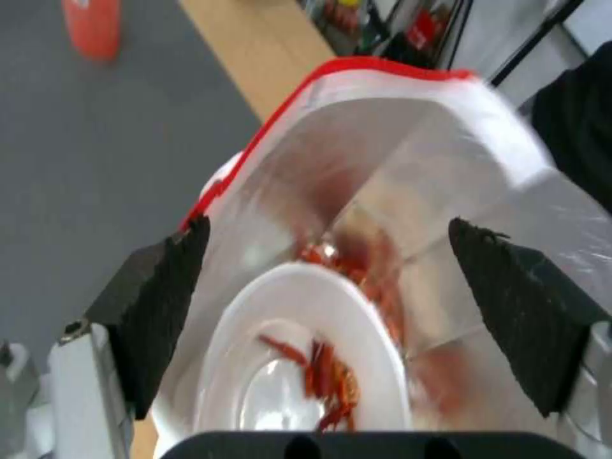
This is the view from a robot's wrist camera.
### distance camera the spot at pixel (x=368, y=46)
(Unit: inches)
Approximately 43.8 in.

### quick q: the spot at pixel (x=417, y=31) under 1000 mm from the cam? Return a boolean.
false

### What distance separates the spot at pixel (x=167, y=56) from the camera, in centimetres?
I'd say 47.4 cm.

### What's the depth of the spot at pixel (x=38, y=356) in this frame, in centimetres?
Looks like 29.5 cm.

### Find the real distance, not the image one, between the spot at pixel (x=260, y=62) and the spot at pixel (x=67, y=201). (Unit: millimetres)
Best guess: 354 mm.

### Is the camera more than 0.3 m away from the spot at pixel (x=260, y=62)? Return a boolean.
true

